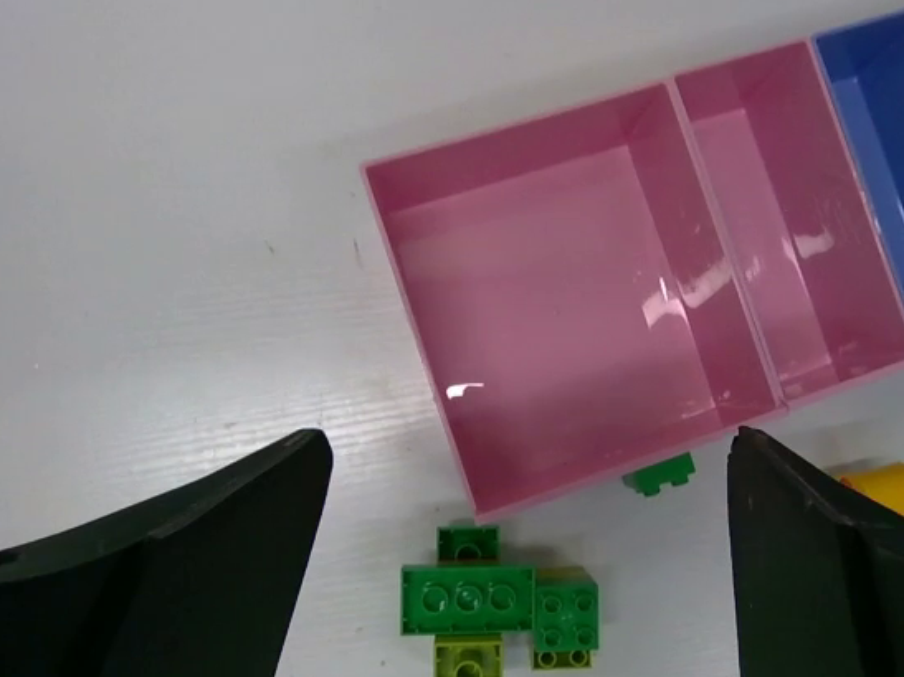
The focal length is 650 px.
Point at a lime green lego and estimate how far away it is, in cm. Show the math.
Location: (466, 659)
Edge pixels: (435, 673), (501, 673)
Size in pixels = 501 - 435 = 66 px
Real size: about 3.1 cm
Depth = focal length * real size / size in pixels = 650 * 3.1 / 66 = 30.5 cm
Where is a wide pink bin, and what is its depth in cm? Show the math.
Location: (562, 263)
Edge pixels: (420, 345), (720, 241)
Size in pixels = sqrt((720 - 420)^2 + (345 - 241)^2) = 318 px
Real size: about 16.3 cm
Depth = focal length * real size / size in pixels = 650 * 16.3 / 318 = 33.3 cm
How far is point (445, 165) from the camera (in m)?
0.32
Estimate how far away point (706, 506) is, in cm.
36.3
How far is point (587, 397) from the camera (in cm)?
35.8
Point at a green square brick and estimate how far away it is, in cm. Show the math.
Location: (455, 596)
Edge pixels: (402, 598), (532, 598)
Size in pixels = 532 - 402 = 130 px
Real size: about 6.2 cm
Depth = focal length * real size / size in pixels = 650 * 6.2 / 130 = 31.0 cm
